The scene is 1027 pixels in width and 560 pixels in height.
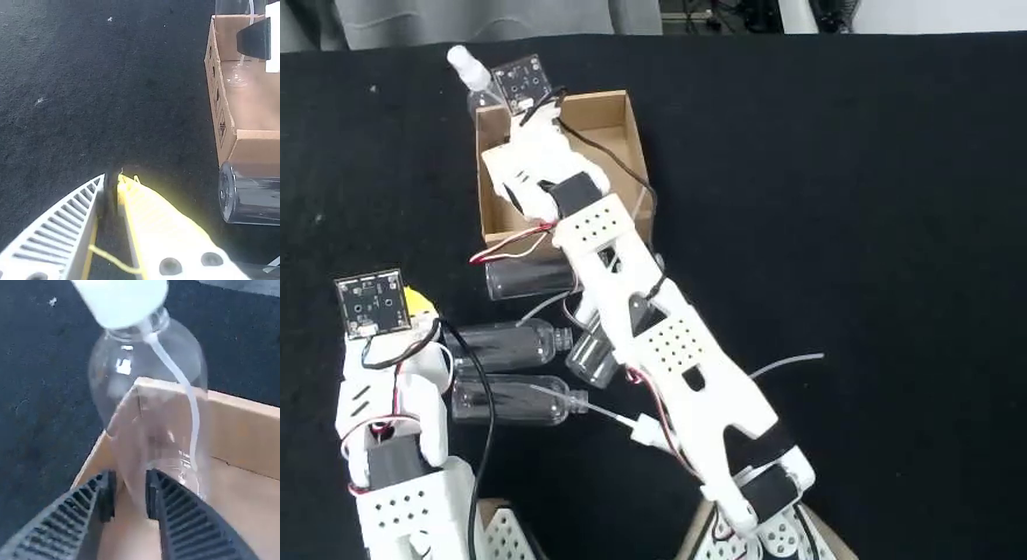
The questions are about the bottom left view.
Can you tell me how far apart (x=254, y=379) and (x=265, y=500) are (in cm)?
7.7

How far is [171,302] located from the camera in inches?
9.91

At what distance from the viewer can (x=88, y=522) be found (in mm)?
99

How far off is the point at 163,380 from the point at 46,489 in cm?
12.3

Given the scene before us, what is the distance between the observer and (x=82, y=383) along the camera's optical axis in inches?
8.89

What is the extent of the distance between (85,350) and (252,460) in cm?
14.0

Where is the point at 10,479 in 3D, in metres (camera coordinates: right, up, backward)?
(-0.078, -0.036, -0.198)

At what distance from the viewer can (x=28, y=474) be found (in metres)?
0.198

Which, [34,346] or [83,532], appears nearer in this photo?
[83,532]

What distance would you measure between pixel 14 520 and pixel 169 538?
12.3cm

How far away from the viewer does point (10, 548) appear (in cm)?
8.7

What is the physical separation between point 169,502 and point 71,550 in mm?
35

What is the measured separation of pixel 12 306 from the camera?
0.895ft

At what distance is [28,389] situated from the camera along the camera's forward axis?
229 mm

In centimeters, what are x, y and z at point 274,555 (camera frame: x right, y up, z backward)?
(6.5, -6.6, -16.1)

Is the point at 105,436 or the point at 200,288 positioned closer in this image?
the point at 105,436

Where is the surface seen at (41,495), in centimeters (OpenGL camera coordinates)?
(-5.7, -4.3, -19.1)

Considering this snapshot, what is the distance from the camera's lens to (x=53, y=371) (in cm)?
23.4

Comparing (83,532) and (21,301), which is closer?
(83,532)

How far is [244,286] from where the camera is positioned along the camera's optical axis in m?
0.248

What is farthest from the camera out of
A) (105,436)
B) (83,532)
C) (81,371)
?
(81,371)

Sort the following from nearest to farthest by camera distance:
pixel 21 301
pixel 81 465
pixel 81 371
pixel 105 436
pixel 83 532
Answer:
pixel 83 532, pixel 105 436, pixel 81 465, pixel 81 371, pixel 21 301

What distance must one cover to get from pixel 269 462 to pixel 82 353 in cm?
14.6
